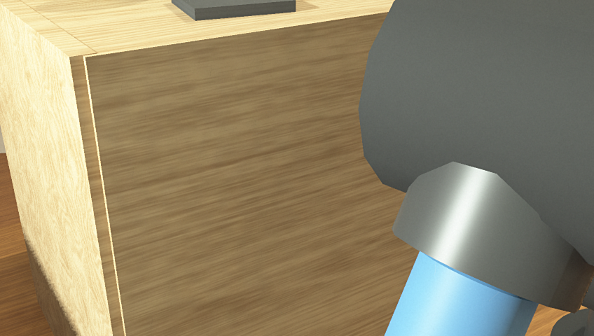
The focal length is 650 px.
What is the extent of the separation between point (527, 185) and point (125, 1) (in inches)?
13.81

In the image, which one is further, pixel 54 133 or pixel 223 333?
pixel 223 333

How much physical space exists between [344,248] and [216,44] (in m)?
0.20

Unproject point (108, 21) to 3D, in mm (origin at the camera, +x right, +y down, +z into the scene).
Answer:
(-121, -94, 416)

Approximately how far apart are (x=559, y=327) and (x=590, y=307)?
0.209 feet

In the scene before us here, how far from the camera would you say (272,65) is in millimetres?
401

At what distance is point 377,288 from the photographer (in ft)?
1.75

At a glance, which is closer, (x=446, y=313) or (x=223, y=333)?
(x=446, y=313)

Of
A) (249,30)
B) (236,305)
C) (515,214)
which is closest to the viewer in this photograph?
(515,214)

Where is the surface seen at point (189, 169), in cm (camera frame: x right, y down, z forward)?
(-6.6, 0.1, 39.5)

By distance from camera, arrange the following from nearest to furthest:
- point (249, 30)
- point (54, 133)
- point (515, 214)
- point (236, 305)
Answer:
1. point (515, 214)
2. point (249, 30)
3. point (54, 133)
4. point (236, 305)

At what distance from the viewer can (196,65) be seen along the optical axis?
1.223ft

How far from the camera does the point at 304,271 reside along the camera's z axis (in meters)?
0.48

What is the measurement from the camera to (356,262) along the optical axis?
1.668 ft

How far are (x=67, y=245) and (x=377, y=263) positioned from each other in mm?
240

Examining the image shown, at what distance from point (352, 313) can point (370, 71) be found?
31.1 centimetres

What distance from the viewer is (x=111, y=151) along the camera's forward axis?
362 millimetres

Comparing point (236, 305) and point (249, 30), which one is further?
point (236, 305)

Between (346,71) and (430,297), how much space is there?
21.5 centimetres

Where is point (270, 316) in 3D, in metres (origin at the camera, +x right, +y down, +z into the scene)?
(-0.019, 0.110, 0.478)

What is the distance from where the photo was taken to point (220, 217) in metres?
0.42

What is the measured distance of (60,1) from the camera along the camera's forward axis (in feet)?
1.57

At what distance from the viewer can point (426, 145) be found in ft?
0.82
